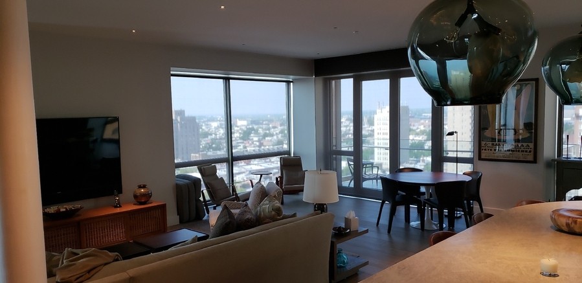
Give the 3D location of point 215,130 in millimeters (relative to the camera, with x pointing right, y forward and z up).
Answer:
(-1451, 8016, 213)

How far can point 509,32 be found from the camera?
43.0 inches

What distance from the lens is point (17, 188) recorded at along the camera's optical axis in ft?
5.82

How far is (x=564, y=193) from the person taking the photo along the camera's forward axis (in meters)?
5.89

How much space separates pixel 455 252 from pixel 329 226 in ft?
5.17

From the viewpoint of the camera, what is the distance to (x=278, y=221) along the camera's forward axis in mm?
3557

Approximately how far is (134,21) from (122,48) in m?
1.33

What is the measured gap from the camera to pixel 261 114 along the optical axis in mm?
8867

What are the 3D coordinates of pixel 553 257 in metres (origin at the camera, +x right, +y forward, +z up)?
(1.38, 2.18, -0.61)

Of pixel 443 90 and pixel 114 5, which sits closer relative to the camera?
pixel 443 90

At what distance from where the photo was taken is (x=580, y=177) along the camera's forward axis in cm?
573

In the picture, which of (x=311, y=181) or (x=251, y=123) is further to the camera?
(x=251, y=123)

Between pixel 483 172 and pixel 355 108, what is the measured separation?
281cm

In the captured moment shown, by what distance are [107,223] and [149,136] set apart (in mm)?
1495

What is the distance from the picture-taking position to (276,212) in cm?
381

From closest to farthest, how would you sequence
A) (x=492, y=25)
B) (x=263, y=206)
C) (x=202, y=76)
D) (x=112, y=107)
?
(x=492, y=25) → (x=263, y=206) → (x=112, y=107) → (x=202, y=76)

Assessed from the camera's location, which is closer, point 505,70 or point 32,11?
point 505,70

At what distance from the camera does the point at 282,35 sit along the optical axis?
19.5 feet

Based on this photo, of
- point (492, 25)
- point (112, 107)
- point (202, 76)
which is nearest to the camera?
point (492, 25)

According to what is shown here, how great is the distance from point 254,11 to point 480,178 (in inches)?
160

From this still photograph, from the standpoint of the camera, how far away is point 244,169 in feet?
28.1

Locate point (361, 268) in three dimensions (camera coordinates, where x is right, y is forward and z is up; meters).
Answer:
(0.78, 4.57, -1.40)

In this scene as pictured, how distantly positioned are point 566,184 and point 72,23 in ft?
22.3
